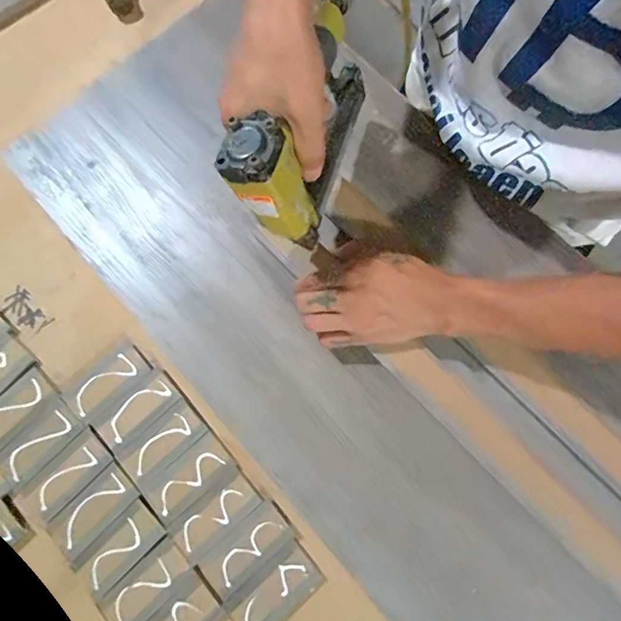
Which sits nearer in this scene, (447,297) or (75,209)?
(447,297)

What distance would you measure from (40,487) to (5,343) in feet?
0.472

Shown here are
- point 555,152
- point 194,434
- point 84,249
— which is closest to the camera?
point 555,152

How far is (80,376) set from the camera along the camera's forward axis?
44.0cm

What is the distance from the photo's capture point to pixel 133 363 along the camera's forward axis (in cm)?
43.7

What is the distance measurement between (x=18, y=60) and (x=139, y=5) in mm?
164

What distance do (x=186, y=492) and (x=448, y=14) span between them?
1.529 feet

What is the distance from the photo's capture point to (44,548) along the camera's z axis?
1.357ft

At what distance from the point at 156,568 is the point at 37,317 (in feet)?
0.882

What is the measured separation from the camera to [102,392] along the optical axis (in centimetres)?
43.5

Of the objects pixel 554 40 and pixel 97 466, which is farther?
pixel 97 466

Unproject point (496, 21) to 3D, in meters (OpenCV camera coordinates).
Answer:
(0.120, -0.186, 0.271)

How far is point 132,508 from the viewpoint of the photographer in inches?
16.22

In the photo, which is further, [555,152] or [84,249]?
[84,249]

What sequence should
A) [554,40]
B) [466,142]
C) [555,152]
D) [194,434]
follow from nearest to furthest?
[554,40]
[555,152]
[466,142]
[194,434]

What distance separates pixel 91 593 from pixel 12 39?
2.019 feet

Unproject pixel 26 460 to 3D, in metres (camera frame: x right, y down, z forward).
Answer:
(-0.263, 0.139, 0.426)

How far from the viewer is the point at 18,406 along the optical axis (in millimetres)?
435

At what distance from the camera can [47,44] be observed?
1.775ft

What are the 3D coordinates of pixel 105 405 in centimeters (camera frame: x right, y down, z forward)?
(-19.4, 8.9, 43.1)

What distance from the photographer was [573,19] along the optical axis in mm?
234

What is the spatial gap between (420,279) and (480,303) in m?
0.053

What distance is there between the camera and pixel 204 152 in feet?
1.579
